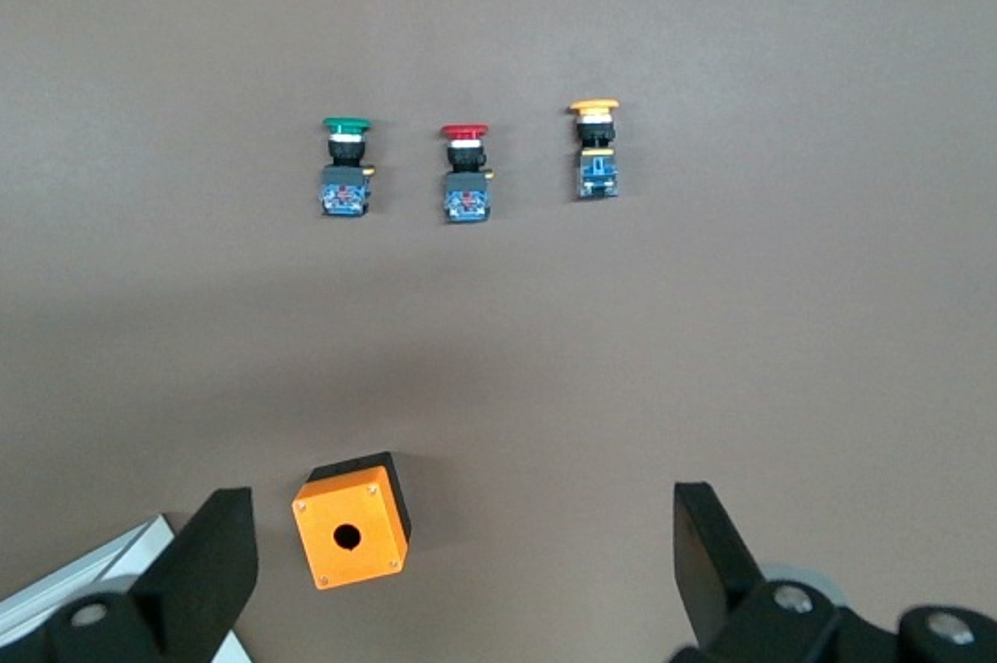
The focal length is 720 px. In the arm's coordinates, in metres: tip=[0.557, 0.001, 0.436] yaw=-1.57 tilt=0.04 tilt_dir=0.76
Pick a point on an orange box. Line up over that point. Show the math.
Orange box: pixel (349, 507)
Where the gripper would land: (506, 262)
Error right in the picture ~ -0.125 m
Error up in the picture ~ -0.186 m
Picture right, in the arm's axes = (cos(yaw), sin(yaw)) = (cos(-1.57), sin(-1.57)) = (0.001, -1.000)
Picture up, in the arm's axes = (-sin(yaw), cos(yaw)) = (1.000, 0.001)
Move = error right * picture right + error up * picture up = -0.125 * (0.001, -1.000) + (-0.186) * (1.000, 0.001) = (-0.186, 0.125) m
New position = tip + move = (0.557, 0.001) + (-0.186, 0.125) = (0.371, 0.126) m
Length of the move = sqrt((-0.186)**2 + 0.125**2) = 0.224 m
Lined up before moving (within 0.02 m)? 0.224 >= 0.02, so no
